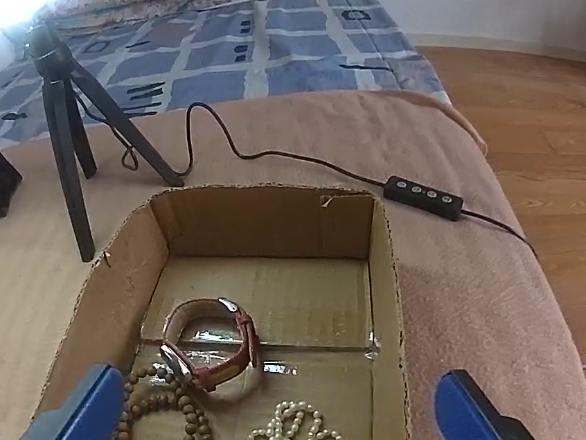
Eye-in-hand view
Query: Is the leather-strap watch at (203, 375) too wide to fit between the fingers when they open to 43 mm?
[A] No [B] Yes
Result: B
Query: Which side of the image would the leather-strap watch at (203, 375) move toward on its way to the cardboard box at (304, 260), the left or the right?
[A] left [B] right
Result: B
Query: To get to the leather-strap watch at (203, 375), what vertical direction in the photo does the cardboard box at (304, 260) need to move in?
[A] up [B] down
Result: B
